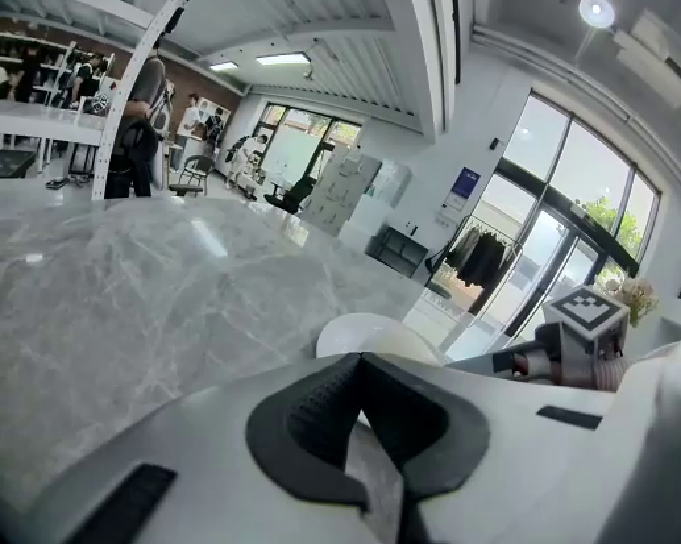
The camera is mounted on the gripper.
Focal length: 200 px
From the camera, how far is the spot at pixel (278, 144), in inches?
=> 164.4 in
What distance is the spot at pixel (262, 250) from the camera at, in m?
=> 0.322 m
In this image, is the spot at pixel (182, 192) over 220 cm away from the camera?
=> No
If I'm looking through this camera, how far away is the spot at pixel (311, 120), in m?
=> 3.790 m
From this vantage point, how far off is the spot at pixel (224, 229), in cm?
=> 32.0 cm
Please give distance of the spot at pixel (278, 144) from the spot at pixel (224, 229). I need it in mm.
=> 5044 mm
